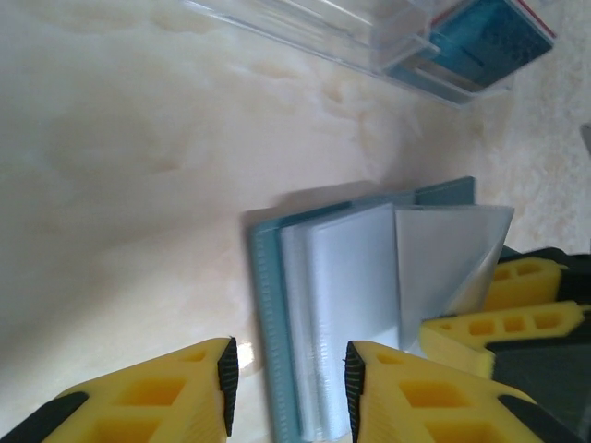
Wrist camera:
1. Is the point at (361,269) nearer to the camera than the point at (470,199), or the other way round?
The point at (361,269).
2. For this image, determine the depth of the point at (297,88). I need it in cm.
About 15.0cm.
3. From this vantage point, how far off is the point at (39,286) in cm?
About 9.7cm.
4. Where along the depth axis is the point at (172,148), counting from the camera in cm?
About 11.8cm.
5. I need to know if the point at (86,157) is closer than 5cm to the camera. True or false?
False.
